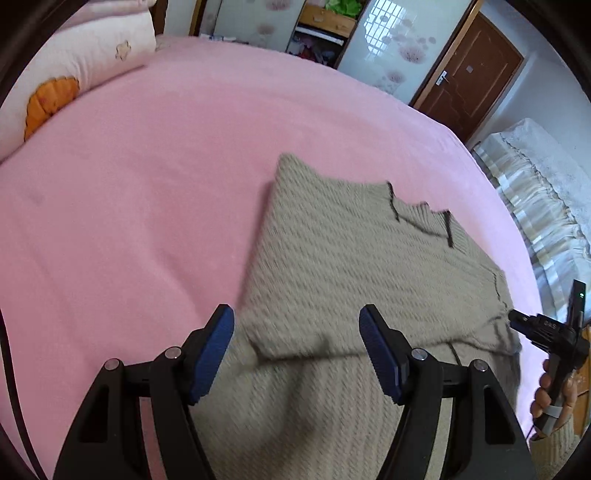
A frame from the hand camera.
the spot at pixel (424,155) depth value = 47 centimeters.
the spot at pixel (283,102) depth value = 36 centimeters.
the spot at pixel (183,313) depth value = 12 centimeters.
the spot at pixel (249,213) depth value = 18 centimeters.
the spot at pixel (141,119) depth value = 22 centimeters.
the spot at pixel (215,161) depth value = 21 centimeters.
